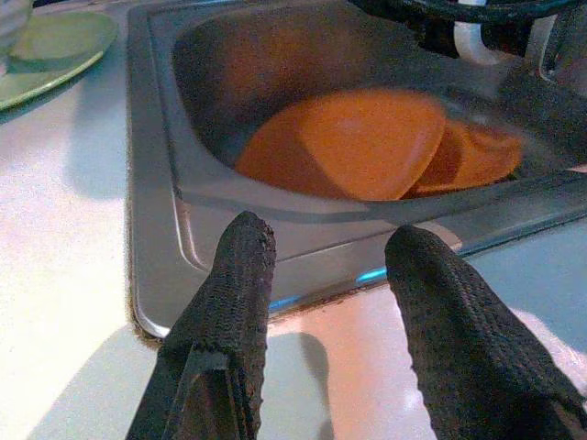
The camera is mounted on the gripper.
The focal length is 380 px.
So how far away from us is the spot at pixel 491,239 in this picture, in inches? Somewhere near 5.8 in.
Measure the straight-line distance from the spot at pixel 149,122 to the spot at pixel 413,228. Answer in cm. Approximately 17.7 cm.
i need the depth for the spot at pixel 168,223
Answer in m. Maybe 0.154 m.
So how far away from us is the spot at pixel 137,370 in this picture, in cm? Its depth is about 11.8 cm.
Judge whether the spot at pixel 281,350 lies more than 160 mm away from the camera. No.
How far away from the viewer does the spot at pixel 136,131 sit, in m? 0.208 m.
